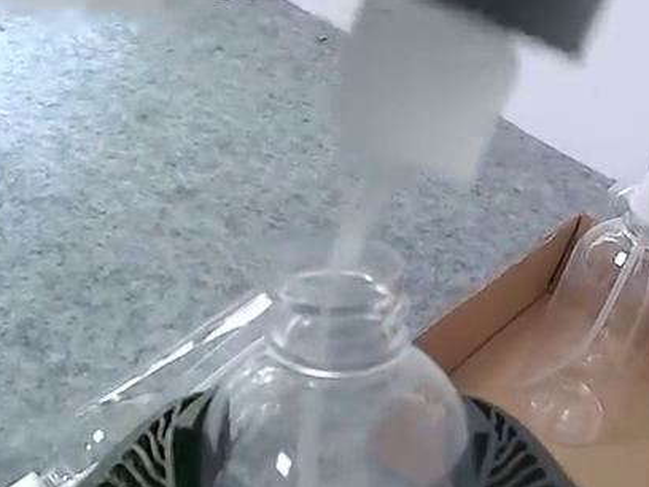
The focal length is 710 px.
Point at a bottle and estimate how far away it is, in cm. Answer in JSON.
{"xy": [334, 462], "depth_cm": 10.9}
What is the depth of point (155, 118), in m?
0.419
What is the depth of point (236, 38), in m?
0.510
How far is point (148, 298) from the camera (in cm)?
31.6
